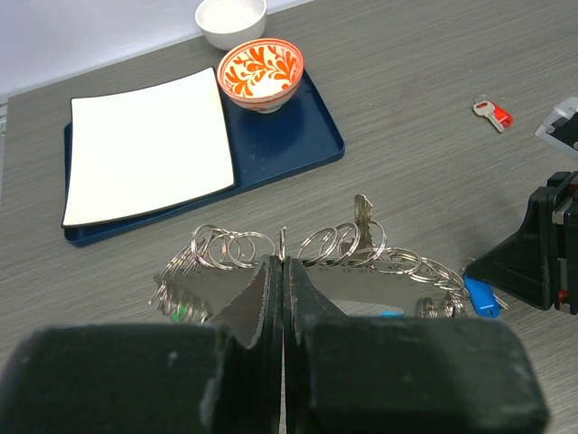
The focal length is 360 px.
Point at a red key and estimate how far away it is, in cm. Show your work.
Position in the image: (494, 115)
Edges: (477, 102), (509, 126)
Size in pixels = √((509 − 477)² + (126 − 102)²) = 40 px
Actual size ≈ 5.0 cm
Depth = focal length × actual size / size in pixels = 360 × 5.0 / 40 = 45.0 cm
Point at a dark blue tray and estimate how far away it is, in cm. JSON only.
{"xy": [312, 136], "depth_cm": 46.3}
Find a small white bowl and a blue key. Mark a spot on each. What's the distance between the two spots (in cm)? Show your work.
Small white bowl: pixel (231, 18), depth ≈ 56.3 cm
Blue key: pixel (482, 297), depth ≈ 34.4 cm
Difference in the image plane ≈ 48.6 cm
Depth difference = 56.3 − 34.4 = 21.9 cm
Straight-line distance = √(difference in the image plane² + depth difference²) = √(48.6² + 21.9²) = 53.3 cm
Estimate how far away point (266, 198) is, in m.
0.428
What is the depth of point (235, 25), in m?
0.564
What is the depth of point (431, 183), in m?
0.415
